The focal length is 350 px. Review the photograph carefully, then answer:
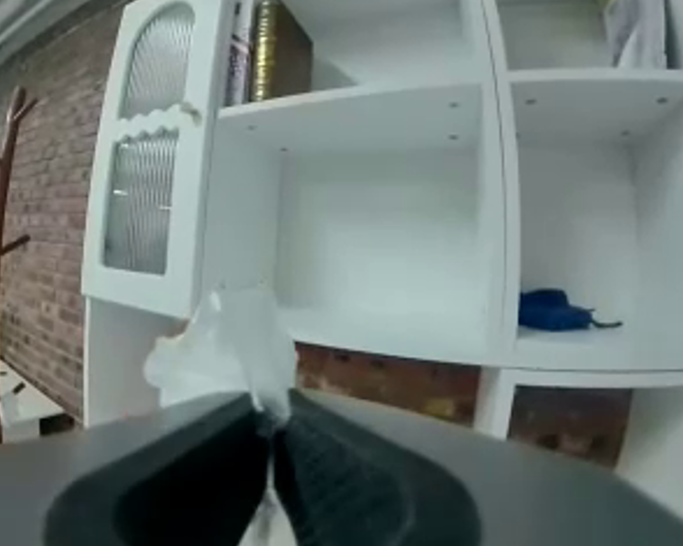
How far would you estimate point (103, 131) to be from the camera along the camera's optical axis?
0.547 m

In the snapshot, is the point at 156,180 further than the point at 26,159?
No

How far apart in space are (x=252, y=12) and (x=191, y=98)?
0.196 meters

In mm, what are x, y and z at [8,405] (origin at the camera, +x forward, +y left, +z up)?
(613, 786, -367)

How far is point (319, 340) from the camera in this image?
438mm

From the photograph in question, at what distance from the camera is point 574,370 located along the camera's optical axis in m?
0.357

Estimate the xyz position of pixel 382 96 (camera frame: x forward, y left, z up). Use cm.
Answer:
(42.1, -5.9, 22.4)

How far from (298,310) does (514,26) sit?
69.4cm

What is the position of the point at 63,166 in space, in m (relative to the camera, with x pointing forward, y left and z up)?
(1.073, 1.094, 0.403)

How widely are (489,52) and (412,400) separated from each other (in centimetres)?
62.3

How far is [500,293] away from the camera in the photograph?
381 mm

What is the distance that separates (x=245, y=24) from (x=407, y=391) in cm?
76.0

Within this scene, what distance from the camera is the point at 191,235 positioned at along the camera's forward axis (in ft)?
1.560

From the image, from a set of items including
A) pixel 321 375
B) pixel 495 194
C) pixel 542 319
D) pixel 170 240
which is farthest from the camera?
pixel 321 375

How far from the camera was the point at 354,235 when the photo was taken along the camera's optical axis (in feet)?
2.202

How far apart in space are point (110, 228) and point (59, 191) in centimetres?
90.5

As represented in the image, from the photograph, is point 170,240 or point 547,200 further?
point 547,200

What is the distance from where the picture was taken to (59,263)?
107.3 centimetres

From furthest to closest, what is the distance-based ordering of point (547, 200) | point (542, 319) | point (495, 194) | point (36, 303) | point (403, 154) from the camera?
1. point (36, 303)
2. point (403, 154)
3. point (547, 200)
4. point (542, 319)
5. point (495, 194)

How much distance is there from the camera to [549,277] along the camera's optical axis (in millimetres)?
577

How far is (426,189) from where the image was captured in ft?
2.068

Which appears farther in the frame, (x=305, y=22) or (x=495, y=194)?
(x=305, y=22)

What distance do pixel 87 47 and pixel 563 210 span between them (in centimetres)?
176.0
